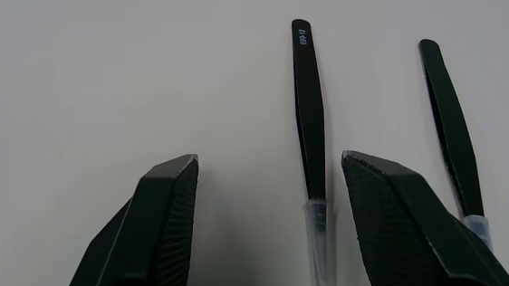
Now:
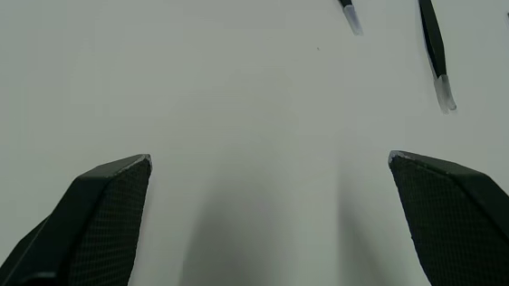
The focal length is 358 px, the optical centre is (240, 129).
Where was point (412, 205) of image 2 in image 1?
on the gripper
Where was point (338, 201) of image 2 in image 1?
out of view
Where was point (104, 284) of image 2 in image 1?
on the gripper
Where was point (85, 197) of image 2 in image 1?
on the gripper
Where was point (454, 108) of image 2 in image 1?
out of view
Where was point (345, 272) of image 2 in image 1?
out of view
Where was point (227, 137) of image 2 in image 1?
out of view
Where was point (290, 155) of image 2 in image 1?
out of view
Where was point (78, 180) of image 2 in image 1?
on the gripper
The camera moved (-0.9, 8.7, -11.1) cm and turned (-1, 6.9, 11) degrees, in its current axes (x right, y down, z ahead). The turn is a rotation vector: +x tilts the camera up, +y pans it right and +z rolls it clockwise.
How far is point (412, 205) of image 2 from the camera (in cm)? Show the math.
Match in image 1: it moves with the camera, so can't triangulate
Estimated depth ≈ 8.9 cm
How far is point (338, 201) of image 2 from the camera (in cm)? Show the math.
Match in image 1: out of view, so can't triangulate
Estimated depth ≈ 13.2 cm
